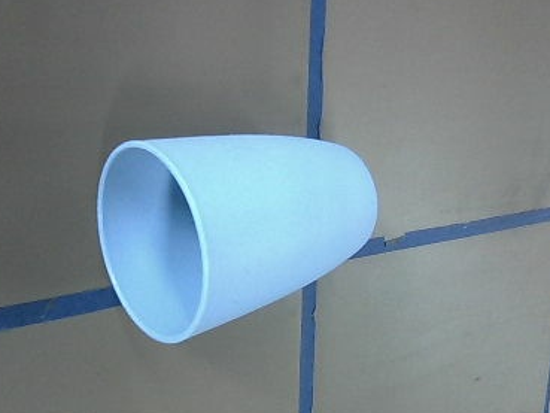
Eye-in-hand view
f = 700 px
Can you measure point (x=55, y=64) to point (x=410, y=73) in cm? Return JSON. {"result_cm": 19.0}
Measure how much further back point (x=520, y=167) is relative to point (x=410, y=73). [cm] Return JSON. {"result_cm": 7.5}
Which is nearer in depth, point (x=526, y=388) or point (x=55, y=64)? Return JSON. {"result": "point (x=55, y=64)"}
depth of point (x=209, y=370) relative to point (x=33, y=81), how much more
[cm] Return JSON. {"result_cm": 7.0}
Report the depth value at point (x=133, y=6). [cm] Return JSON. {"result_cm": 27.5}
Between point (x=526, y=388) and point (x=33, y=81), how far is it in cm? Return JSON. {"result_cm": 40.8}
